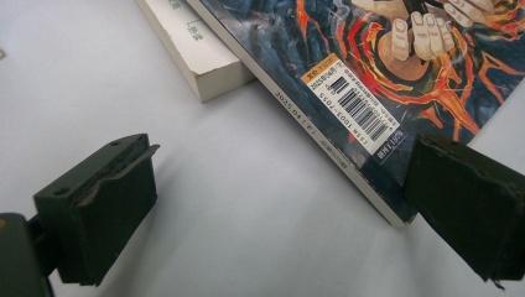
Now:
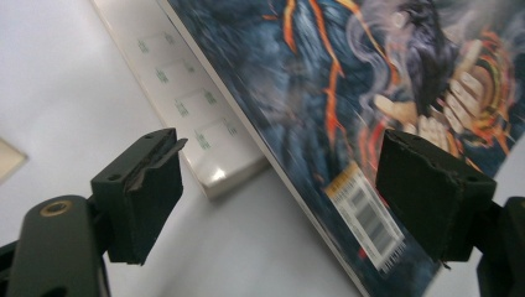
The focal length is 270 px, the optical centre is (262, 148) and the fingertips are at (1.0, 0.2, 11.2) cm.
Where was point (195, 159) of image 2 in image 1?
[185, 50]
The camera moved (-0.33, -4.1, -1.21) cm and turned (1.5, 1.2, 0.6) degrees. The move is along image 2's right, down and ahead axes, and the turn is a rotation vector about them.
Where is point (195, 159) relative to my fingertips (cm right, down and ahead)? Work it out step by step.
In image 1: (185, 50)
Lens distortion: small
Corrected for the turn = (185, 50) rotated by (-1.5, -1.2, -0.6) degrees = (179, 58)
Shift in y = 58 − 159 = -101 px
Pixels from centre = 58 − 148 = -90 px
Depth = (focal length × move down − pixels from centre × move ahead) ÷ shift = (270 × (-4.1) − (-90) × (-1.21)) ÷ (-101) = (-1107 − 108.9) ÷ (-101) = -1215.9 ÷ (-101) = 12.0 cm
Right of the camera = (x − centre x) × depth ÷ focal length = (195 − 262) × 12.0 ÷ 270 = -3.0 cm
Down from the camera = (y − centre y) × depth ÷ focal length = (159 − 148) × 12.0 ÷ 270 = 0.5 cm
From the fingertips = (right, down, depth) − fingertips = (-3.0, 0.5, 12.0) − (1.0, 0.2, 11.2) = (-4.0, 0.3, 0.8) cm
Would closing now pinch that exact spot? maybe
